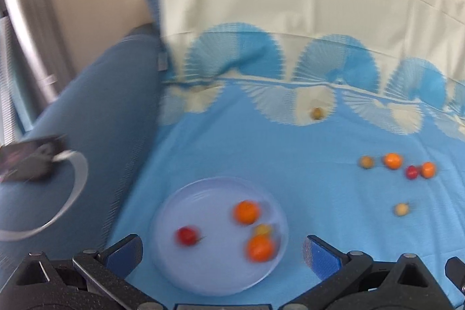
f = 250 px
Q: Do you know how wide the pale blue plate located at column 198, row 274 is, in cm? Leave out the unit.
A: 19.5
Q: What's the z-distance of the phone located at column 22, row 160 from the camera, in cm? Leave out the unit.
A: 25.3
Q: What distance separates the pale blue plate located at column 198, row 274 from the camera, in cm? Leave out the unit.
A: 32.1
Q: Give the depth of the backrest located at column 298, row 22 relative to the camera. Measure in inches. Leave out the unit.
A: 20.0
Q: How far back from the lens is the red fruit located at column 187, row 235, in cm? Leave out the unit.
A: 34.1
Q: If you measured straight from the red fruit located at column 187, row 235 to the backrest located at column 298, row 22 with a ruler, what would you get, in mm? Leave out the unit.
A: 550
